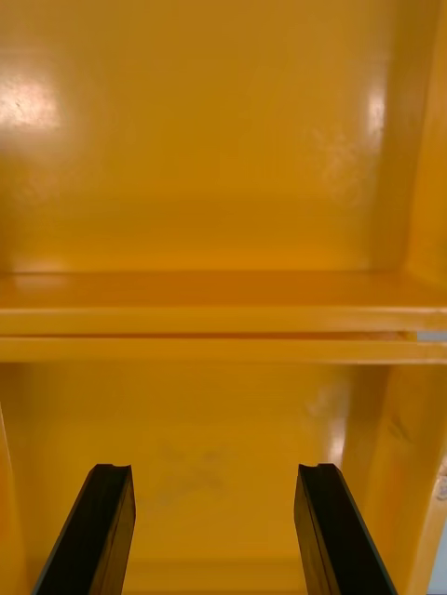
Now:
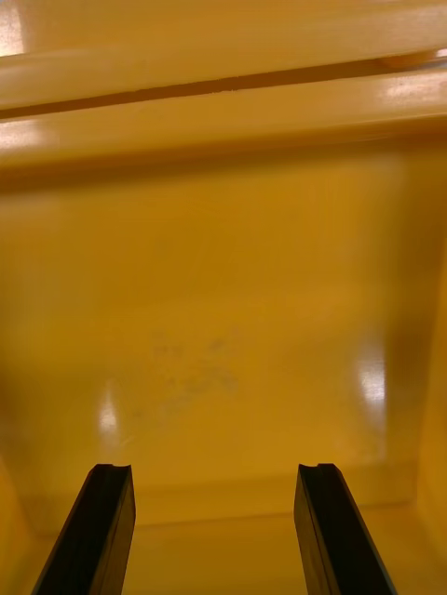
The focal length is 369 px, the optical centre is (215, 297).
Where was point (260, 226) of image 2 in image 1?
[254, 378]
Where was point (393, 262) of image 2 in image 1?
[348, 411]
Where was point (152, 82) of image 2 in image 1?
[199, 328]
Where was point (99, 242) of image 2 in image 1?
[134, 376]
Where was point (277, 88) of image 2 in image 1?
[274, 340]
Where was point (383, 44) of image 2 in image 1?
[340, 323]
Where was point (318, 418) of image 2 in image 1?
[282, 517]
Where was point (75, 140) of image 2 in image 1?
[145, 354]
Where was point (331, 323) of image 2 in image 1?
[299, 449]
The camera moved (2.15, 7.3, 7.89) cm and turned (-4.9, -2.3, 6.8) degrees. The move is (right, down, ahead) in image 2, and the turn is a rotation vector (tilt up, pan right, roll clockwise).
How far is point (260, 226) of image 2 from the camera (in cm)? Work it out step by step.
Match in image 1: (254, 378)
Lens distortion: small
With the camera's turn undone = (254, 378) rotated by (4.9, 2.3, -6.8) degrees = (276, 340)
Shift in y = 340 - 226 = 114 px
Pixels from centre = 340 - 297 = 43 px
Depth = (focal length * move down - pixels from centre * move ahead) / shift = (369 * 7.3 - 43 * 7.89) / 114 = (2693.7 - 339.27) / 114 = 2354.43 / 114 = 20.7 cm
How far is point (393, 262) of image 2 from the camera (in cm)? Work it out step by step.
Match in image 1: (348, 411)
Lens distortion: small
With the camera's turn undone = (348, 411) rotated by (4.9, 2.3, -6.8) degrees = (373, 362)
Shift in y = 362 - 262 = 100 px
Pixels from centre = 362 - 297 = 65 px
Depth = (focal length * move down - pixels from centre * move ahead) / shift = (369 * 7.3 - 65 * 7.89) / 100 = (2693.7 - 512.85) / 100 = 2180.85 / 100 = 21.8 cm
